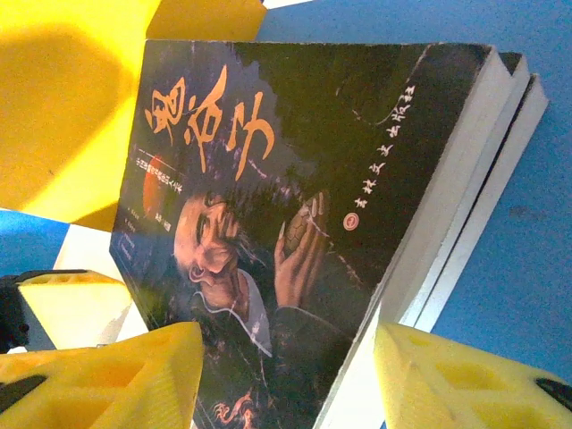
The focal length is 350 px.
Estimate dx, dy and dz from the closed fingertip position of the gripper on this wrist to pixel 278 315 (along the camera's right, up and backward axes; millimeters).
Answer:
(-3, 4, -9)

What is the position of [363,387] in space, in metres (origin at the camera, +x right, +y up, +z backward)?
(0.022, -0.047, -0.096)

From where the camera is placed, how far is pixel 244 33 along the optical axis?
258 millimetres

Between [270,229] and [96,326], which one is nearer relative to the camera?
[270,229]

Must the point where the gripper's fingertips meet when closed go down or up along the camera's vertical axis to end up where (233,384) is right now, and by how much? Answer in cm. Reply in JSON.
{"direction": "down", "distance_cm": 2.1}

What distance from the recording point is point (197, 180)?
16.0cm

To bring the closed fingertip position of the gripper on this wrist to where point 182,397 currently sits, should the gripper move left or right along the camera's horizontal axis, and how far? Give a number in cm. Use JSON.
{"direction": "left", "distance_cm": 2.4}

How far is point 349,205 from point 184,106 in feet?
0.405

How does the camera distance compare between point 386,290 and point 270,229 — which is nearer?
point 386,290

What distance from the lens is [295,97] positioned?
115 mm

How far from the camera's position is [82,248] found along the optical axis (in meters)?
0.604

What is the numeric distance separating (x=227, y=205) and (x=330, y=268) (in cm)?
5.9

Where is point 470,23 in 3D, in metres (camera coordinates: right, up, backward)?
(0.073, 0.075, -0.137)

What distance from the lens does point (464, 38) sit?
0.450ft

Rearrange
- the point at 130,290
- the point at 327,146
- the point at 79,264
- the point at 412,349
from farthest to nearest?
the point at 79,264
the point at 130,290
the point at 327,146
the point at 412,349

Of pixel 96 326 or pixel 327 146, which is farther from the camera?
pixel 96 326

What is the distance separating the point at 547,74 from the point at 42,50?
0.237m

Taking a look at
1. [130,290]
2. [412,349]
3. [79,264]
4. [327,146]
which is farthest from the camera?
[79,264]

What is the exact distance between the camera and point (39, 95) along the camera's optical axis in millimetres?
198

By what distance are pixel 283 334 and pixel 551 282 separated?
3.03 inches

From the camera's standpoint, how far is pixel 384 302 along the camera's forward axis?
8.3 cm

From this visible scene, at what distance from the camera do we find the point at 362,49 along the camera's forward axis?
0.096 m

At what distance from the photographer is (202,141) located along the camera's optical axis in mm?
160

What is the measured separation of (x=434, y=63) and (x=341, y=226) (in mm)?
44

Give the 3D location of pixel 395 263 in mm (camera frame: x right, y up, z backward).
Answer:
(25, -11, -80)

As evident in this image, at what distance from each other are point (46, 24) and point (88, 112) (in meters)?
0.048

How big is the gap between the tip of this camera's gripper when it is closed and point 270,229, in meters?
0.036
